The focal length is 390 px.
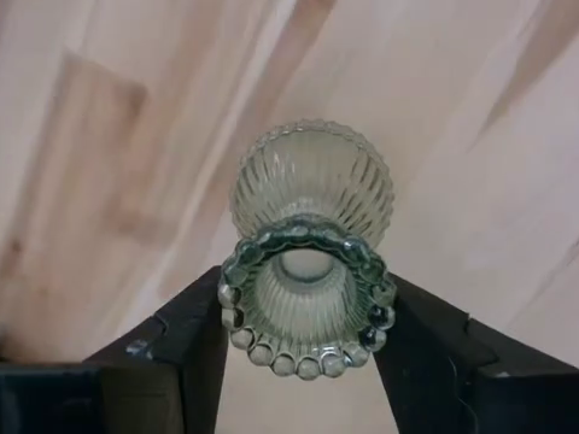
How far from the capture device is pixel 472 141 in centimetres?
20.1

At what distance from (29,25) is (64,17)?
0.055ft

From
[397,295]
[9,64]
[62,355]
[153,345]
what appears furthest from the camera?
[62,355]

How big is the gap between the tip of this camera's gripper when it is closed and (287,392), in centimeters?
14.3

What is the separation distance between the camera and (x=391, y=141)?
200 millimetres

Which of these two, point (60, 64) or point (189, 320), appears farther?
point (60, 64)

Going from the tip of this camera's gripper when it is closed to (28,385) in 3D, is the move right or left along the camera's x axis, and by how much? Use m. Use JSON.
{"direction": "left", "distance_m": 0.025}

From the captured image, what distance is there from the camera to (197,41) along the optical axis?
180 mm

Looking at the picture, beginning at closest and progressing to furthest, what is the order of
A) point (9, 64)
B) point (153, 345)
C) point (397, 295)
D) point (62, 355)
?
point (153, 345), point (397, 295), point (9, 64), point (62, 355)

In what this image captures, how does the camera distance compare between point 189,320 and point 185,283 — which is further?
point 185,283

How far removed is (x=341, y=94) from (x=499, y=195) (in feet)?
0.32

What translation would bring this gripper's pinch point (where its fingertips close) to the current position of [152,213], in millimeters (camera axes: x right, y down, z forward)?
(-71, -22, 85)

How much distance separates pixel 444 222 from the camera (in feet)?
0.69

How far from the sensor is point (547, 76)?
191 mm

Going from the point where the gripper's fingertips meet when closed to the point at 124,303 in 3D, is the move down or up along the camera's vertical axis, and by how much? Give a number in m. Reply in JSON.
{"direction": "down", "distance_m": 0.026}

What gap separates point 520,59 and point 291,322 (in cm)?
17.6

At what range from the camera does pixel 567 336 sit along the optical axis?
0.22 meters

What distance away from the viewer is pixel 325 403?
0.760ft

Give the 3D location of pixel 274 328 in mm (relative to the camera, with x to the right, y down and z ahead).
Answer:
(-4, 25, 87)

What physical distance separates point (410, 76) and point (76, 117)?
162 mm

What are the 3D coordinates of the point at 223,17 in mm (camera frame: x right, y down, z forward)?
(-31, -92, 179)

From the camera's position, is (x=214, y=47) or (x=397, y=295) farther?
(x=214, y=47)

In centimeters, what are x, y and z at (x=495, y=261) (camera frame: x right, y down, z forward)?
(10.9, 2.4, 21.6)

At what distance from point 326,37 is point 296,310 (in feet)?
0.47

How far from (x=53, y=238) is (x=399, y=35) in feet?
0.65

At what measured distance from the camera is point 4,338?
7.87 inches

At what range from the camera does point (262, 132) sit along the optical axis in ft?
0.62
